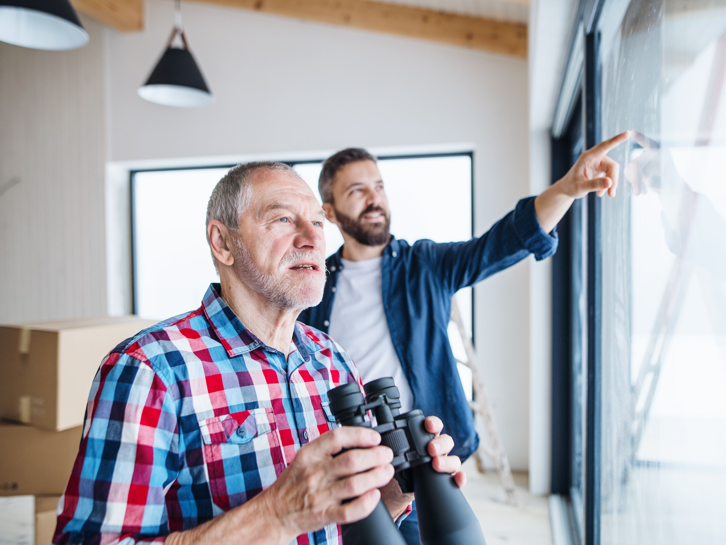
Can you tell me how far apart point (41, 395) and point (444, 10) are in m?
2.90

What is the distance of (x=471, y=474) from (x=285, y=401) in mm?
2641

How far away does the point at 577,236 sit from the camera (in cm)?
234

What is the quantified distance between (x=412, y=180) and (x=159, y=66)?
1645 millimetres

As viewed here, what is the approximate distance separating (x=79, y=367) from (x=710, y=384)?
69.4 inches

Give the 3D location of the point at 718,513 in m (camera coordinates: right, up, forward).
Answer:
(0.45, -0.30, 0.62)

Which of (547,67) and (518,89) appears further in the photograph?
(518,89)

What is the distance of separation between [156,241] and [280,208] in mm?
3337

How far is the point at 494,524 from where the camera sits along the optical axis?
254 centimetres

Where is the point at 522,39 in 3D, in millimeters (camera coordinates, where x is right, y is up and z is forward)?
(944, 1378, 2945)

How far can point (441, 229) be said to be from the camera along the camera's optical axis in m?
3.36

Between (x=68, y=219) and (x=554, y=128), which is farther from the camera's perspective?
(x=68, y=219)

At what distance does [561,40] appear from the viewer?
5.46ft

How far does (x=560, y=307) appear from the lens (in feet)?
8.77

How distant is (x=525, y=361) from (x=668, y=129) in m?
2.56

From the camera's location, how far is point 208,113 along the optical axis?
142 inches

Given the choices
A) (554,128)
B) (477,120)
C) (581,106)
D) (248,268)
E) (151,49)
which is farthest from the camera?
(151,49)

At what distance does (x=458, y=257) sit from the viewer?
1518 mm

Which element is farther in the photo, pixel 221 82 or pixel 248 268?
pixel 221 82

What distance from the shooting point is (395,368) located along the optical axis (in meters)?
1.54

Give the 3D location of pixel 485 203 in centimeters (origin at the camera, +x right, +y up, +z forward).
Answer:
(78, 44, 314)

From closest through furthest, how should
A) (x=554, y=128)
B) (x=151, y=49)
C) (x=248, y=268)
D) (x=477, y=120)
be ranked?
(x=248, y=268) < (x=554, y=128) < (x=477, y=120) < (x=151, y=49)

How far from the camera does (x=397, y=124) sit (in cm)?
328
